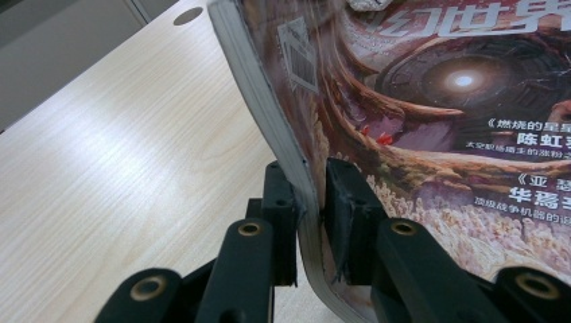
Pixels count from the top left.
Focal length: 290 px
How far is the surface at (547, 178) from where the picture was taken? Reply in plain English.

Looking through the camera, the surface at (547, 178) is about 11.6 cm away.

How far is the surface at (472, 119) from where the picture was taken? Reply in plain English.

Looking through the camera, the surface at (472, 119) is about 16.2 cm away.

How far is the surface at (384, 229) from where the picture was taken? Reply in plain English.

Looking through the camera, the surface at (384, 229) is about 6.8 cm away.

How far is the surface at (115, 57) from where the picture was taken? Reply in plain English.

Looking through the camera, the surface at (115, 57) is about 42.3 cm away.

How far is the surface at (156, 151) from where the picture was taken? Reply in plain English.

Looking through the camera, the surface at (156, 151) is about 25.1 cm away.

How far is the surface at (556, 163) from where the picture was taken? Reply in plain English.

Looking through the camera, the surface at (556, 163) is about 12.0 cm away.

Can you tell how far the surface at (103, 241) is from the camera? Reply in plain English.

Measured from the camera, the surface at (103, 241) is 20.5 cm away.

Please estimate how far the surface at (547, 178) lies from the surface at (115, 57). Reply in plain English.

The surface at (115, 57) lies at a distance from the surface at (547, 178) of about 49.5 cm.

